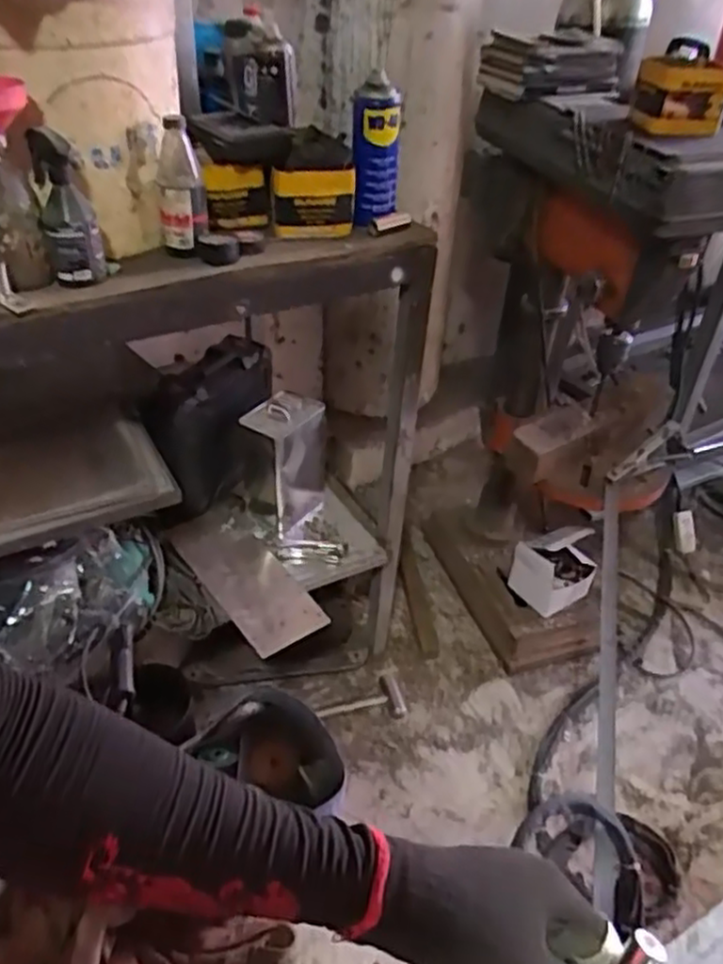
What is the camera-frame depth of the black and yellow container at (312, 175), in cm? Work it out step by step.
Edges: (312, 126), (312, 237)
Physical size across the view ≈ 15.4 cm
Apparent size = 237 − 126 = 111 px
Focal length ≈ 720 px
Depth = focal length × physical size ÷ apparent size = 720 × 15.4 ÷ 111 = 99.9 cm
